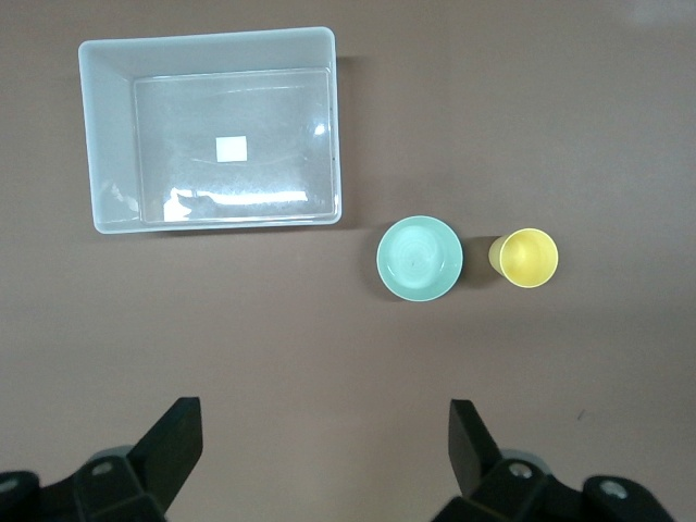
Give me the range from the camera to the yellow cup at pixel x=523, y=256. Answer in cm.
~59.6 cm
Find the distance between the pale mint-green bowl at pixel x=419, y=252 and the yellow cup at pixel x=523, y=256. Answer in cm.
~14.7 cm
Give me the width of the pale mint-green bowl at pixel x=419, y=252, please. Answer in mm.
~124 mm
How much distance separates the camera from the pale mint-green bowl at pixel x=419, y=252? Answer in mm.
~631 mm
